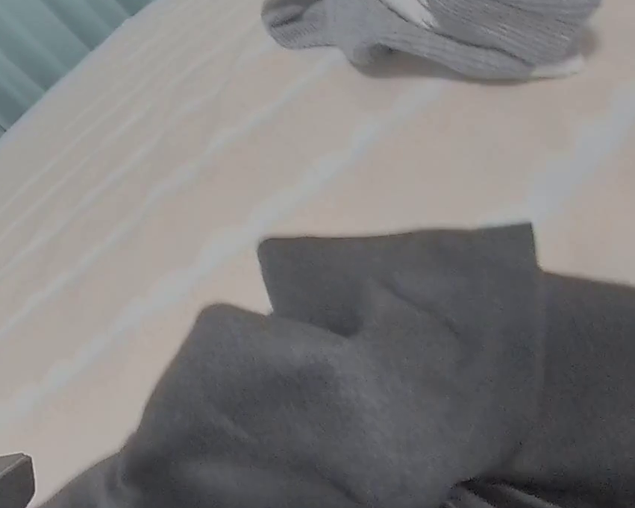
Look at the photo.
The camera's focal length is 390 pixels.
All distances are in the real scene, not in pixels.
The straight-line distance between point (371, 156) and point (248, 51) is 18.9 centimeters.
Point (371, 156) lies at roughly 16.8 centimeters from the camera.
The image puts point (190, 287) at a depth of 16.5 centimeters.
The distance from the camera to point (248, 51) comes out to 29.2 centimeters.
